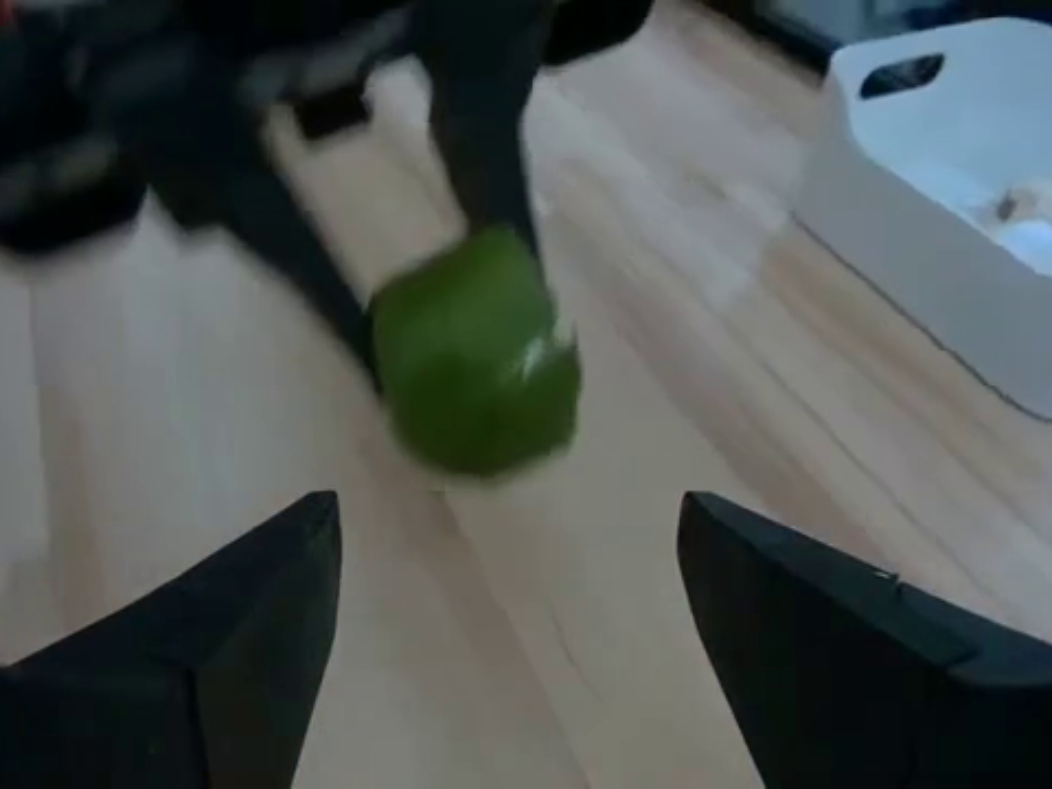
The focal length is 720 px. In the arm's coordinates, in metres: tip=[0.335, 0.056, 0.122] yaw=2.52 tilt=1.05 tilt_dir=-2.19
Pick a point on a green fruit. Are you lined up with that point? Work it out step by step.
Green fruit: pixel (474, 351)
Going straight down, the gripper lands at: (498, 749)
Error right in the image ≈ -0.007 m
Error up in the image ≈ 0.037 m
Image right, in the arm's axes = (cos(yaw), sin(yaw)) = (cos(2.52), sin(2.52)) = (-0.813, 0.582)
Image up, in the arm's axes = (-sin(yaw), cos(yaw)) = (-0.582, -0.813)
Move = error right × image right + error up × image up = -0.007 × (-0.813, 0.582) + 0.037 × (-0.582, -0.813) = (-0.016, -0.034) m
Goal = tip + move = (0.335, 0.056) + (-0.016, -0.034) = (0.319, 0.022) m
Length of the move = √((-0.016)² + (-0.034)²) = 0.038 m
Lined up (within 0.02 m)? 0.038 ≥ 0.02, so no
